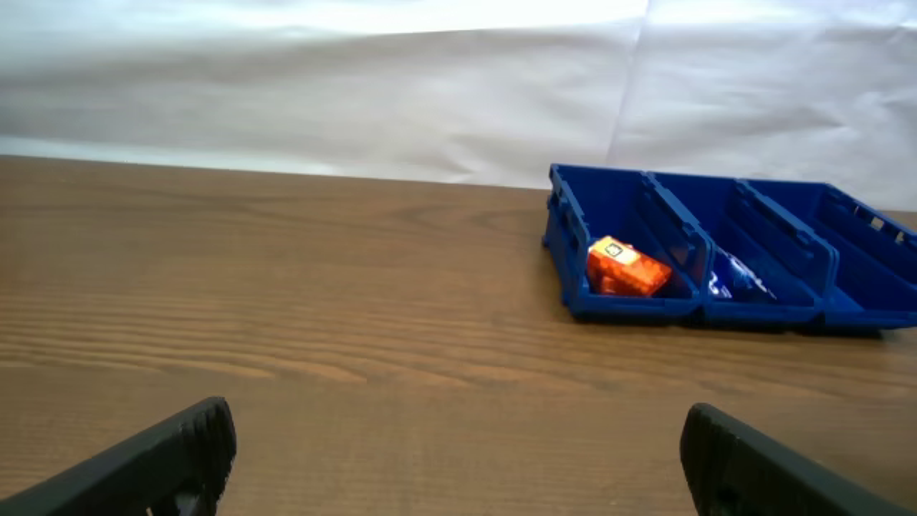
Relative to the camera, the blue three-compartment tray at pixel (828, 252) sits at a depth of 35.7 cm.
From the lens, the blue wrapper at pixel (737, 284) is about 39.8 cm away.
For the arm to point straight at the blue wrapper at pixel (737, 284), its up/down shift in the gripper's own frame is 12.3 cm down.
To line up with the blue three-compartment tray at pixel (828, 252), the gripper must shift right.
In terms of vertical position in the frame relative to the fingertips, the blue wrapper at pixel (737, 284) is further up.
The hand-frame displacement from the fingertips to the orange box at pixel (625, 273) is 12.8 cm right, 10.7 cm down and 27.5 cm forward.
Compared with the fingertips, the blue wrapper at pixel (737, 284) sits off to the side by 23.0 cm right.
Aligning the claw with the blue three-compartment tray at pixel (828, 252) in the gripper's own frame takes 27.8 cm right and 8.1 cm down.
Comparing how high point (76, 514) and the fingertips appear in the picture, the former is lower.
